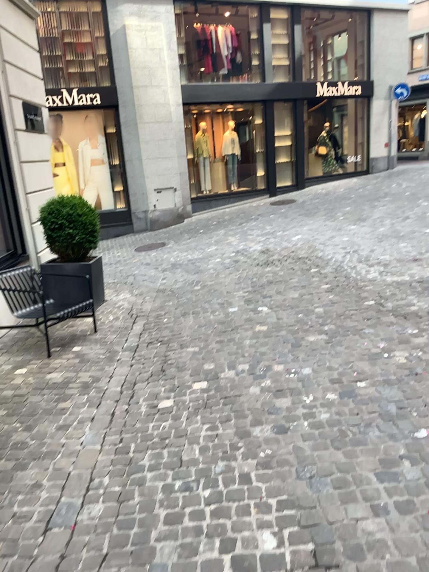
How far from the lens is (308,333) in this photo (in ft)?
13.8

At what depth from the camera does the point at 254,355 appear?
388 cm

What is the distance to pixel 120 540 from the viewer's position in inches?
81.1

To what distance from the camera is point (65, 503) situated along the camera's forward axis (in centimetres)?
236

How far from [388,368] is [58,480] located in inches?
88.0

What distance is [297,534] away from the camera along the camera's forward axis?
196 cm

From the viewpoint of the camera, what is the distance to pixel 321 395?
3.07 m

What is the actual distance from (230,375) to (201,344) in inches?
30.9

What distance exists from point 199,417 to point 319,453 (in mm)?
835

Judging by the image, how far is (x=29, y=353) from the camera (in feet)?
14.7

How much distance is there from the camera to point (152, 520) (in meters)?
2.15

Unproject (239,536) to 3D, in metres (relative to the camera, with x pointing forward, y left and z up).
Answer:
(1.99, -0.11, -1.07)

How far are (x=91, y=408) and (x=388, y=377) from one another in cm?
204

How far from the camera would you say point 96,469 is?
2.62 m

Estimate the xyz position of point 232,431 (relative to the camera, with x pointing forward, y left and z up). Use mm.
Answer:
(2801, -111, -892)

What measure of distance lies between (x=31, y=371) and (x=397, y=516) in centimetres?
310

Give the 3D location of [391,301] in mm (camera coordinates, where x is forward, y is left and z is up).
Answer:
(4688, -1748, -216)

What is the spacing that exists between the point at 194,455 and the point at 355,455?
0.85 m
